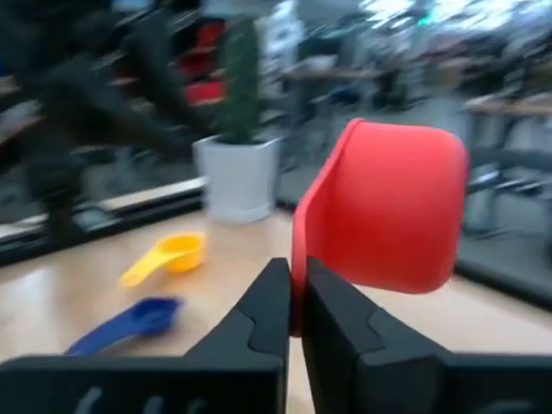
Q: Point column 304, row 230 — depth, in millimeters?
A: Roughly 115 mm
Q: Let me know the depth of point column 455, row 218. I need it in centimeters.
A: Roughly 14.5 cm
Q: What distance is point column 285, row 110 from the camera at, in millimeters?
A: Roughly 3809 mm
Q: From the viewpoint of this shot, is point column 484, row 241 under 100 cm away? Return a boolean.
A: False
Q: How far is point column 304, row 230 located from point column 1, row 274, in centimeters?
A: Roughly 59.0 cm
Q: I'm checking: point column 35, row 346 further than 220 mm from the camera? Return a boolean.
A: True
